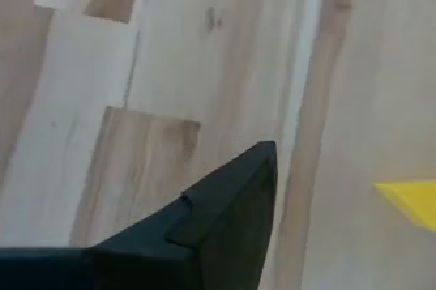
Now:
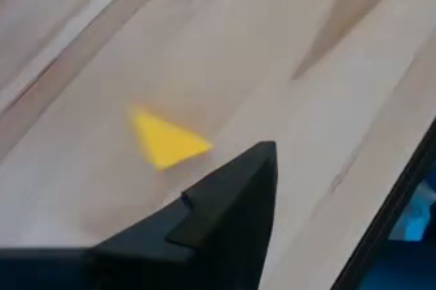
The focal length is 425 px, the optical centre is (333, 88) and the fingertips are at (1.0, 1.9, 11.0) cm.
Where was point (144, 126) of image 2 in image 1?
[398, 192]
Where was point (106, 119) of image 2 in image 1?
[361, 204]
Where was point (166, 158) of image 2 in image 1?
out of view
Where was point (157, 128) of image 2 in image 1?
[415, 190]
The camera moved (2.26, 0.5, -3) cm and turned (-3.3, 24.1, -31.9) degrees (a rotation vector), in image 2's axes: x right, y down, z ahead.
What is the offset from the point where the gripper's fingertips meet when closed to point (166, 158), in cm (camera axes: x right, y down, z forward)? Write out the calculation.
Match in image 1: out of view, so can't triangulate
Estimated depth: about 20.2 cm
Right of the camera = (x - centre x) * depth / focal length = (166 - 333) * 20.2 / 425 = -7.9 cm
Down from the camera = (y - centre y) * depth / focal length = (158 - 88) * 20.2 / 425 = 3.3 cm
From the fingertips = (right, down, depth) - fingertips = (-7.9, 3.3, 20.2) - (1.0, 1.9, 11.0) = (-8.9, 1.4, 9.2) cm
If I closed now, would that point be between the fingertips? no
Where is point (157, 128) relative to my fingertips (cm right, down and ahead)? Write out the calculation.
Match in image 1: (415, 190)
Lens distortion: small, but the parallax is too slight for a reliable depth
Estimated depth: about 19.9 cm
Right of the camera = (x - centre x) * depth / focal length = (157 - 333) * 19.9 / 425 = -8.2 cm
Down from the camera = (y - centre y) * depth / focal length = (128 - 88) * 19.9 / 425 = 1.9 cm
From the fingertips = (right, down, depth) - fingertips = (-8.2, 1.9, 19.9) - (1.0, 1.9, 11.0) = (-9.2, 0.0, 8.9) cm
If I closed now, would that point be between the fingertips? no
